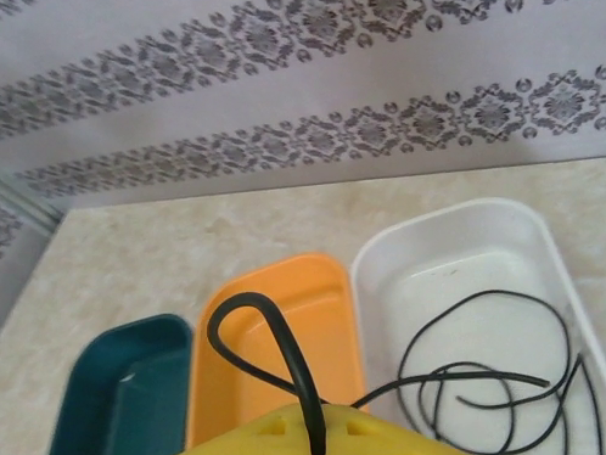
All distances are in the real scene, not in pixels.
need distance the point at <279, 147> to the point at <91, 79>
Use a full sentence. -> The Euclidean distance from the point at <279, 147> to the point at <91, 79> measures 22 cm.
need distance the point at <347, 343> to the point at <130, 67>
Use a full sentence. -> The Euclidean distance from the point at <347, 343> to the point at <130, 67> measures 36 cm.
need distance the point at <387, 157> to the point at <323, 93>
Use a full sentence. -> The Euclidean distance from the point at <387, 157> to the point at <323, 93> measures 10 cm.
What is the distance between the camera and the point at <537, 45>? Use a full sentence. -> The distance between the camera and the point at <537, 45> comes out to 38 cm.
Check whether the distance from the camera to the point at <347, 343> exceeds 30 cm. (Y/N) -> Y.
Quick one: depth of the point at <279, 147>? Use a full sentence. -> Looking through the camera, the point at <279, 147> is about 56 cm away.
